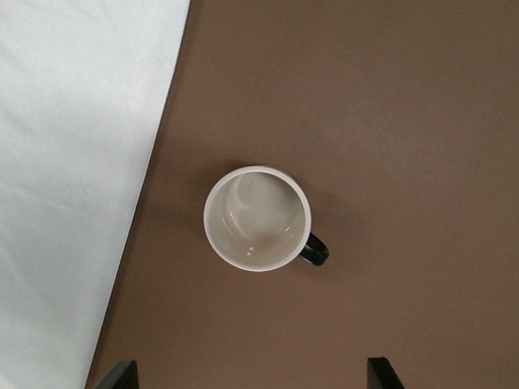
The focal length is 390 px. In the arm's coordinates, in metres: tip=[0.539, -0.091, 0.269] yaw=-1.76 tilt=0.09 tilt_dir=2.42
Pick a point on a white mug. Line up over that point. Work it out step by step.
White mug: at (257, 219)
Where the gripper would land: (278, 230)
Gap right in the picture ~ -0.023 m
Gap up in the picture ~ 0.013 m
Picture right, in the arm's axes = (cos(yaw), sin(yaw)) = (cos(-1.76), sin(-1.76)) = (-0.188, -0.982)
Picture up, in the arm's axes = (-sin(yaw), cos(yaw)) = (0.982, -0.188)
Move = gap right * picture right + gap up * picture up = -0.023 * (-0.188, -0.982) + 0.013 * (0.982, -0.188) = (0.017, 0.020) m
Goal = tip + move = (0.539, -0.091) + (0.017, 0.020) = (0.556, -0.071) m
Distance to move = sqrt(0.017**2 + 0.020**2) = 0.026 m
Lined up before the move (within 0.02 m)? 0.026 >= 0.02, so no
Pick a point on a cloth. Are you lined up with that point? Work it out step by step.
Cloth: at (45, 180)
Where the gripper would land: (278, 230)
Gap right in the picture ~ -0.255 m
Gap up in the picture ~ 0.057 m
Picture right, in the arm's axes = (cos(yaw), sin(yaw)) = (cos(-1.76), sin(-1.76)) = (-0.188, -0.982)
Picture up, in the arm's axes = (-sin(yaw), cos(yaw)) = (0.982, -0.188)
Move = gap right * picture right + gap up * picture up = -0.255 * (-0.188, -0.982) + 0.057 * (0.982, -0.188) = (0.104, 0.240) m
Goal = tip + move = (0.539, -0.091) + (0.104, 0.240) = (0.643, 0.149) m
Distance to move = sqrt(0.104**2 + 0.240**2) = 0.262 m
Lined up (within 0.02 m)? 0.262 >= 0.02, so no
